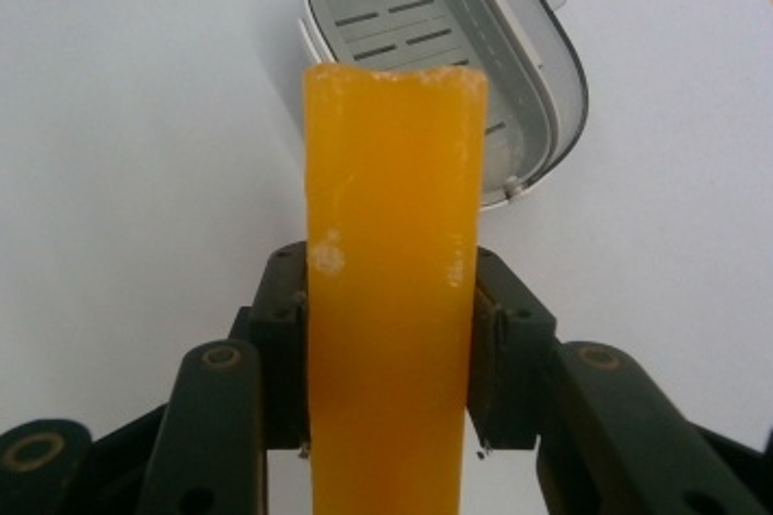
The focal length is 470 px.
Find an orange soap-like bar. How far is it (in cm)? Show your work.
Position in the image: (394, 122)
Edge pixels: (309, 290), (472, 290)
Size in the image = 472 - 309 = 163 px
Real size ≈ 2.8 cm
Depth = focal length × real size / size in the image = 470 × 2.8 / 163 = 8.1 cm
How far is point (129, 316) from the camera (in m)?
0.214
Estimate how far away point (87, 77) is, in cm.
22.5
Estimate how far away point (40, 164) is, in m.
0.219
